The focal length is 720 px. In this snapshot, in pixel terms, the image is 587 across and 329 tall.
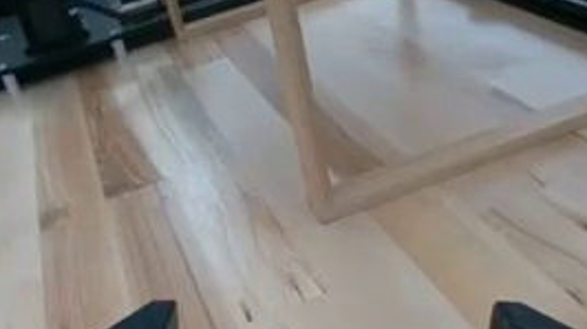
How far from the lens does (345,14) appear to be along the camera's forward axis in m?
0.684

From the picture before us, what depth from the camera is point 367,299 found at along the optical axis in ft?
1.033

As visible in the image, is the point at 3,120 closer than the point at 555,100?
No

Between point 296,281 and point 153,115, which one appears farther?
point 153,115

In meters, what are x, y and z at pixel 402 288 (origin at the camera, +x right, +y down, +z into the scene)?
(0.049, 0.056, 0.319)

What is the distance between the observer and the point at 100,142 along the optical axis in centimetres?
53.6

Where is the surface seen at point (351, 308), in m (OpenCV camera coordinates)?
(0.026, 0.064, 0.312)

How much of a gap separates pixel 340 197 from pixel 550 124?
13.3 cm

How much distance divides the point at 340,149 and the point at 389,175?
0.227 feet

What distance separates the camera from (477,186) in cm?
37.8

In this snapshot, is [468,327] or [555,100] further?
[555,100]

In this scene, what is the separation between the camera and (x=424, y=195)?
1.238ft

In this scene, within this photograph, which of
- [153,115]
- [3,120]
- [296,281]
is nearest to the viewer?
[296,281]

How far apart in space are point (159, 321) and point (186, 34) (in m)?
0.641

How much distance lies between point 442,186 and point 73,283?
20.6 cm

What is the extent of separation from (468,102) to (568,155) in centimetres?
10.3

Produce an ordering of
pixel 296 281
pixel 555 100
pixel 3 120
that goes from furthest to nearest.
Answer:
pixel 3 120, pixel 555 100, pixel 296 281

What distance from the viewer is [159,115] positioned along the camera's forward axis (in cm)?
55.3

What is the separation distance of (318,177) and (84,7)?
0.461 metres

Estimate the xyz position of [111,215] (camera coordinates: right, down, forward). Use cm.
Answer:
(-11.2, 3.2, 43.1)

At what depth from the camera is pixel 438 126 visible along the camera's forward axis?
45.7 cm

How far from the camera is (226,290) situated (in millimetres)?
337

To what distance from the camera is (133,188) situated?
45.7 cm
